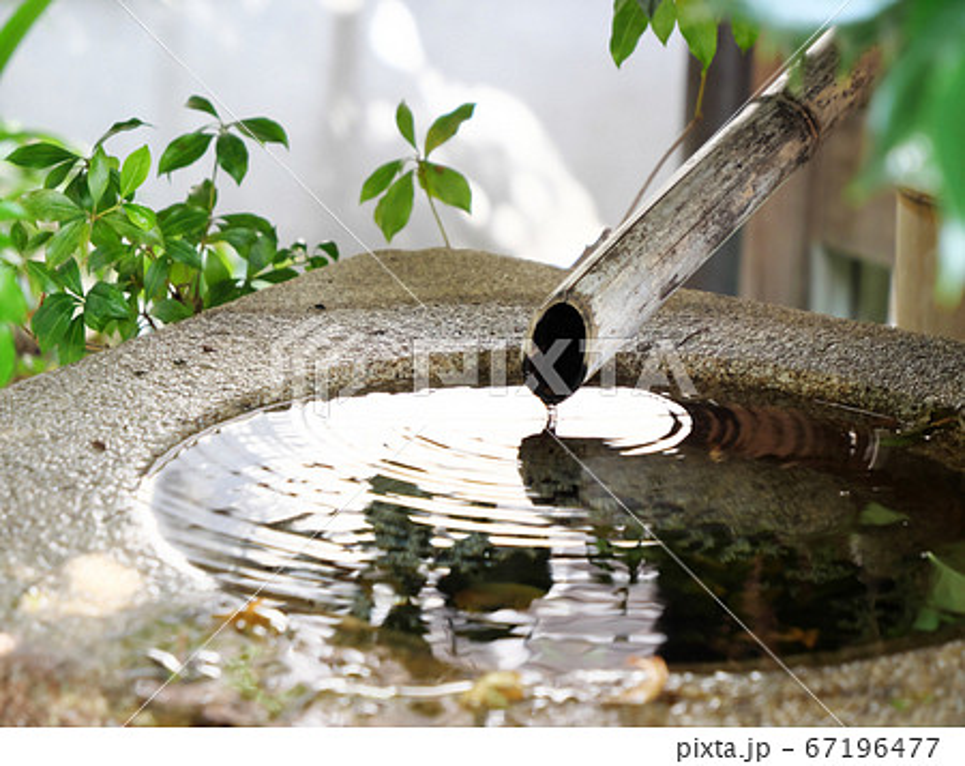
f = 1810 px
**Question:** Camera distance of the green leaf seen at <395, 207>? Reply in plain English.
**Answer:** 146 cm from the camera.

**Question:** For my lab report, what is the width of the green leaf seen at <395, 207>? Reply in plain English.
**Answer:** I'd estimate 3 cm.

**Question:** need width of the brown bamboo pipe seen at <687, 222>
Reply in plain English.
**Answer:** Probably around 5 cm.

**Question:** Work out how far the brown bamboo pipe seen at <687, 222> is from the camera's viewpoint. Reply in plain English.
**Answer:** The brown bamboo pipe seen at <687, 222> sits about 115 cm away.

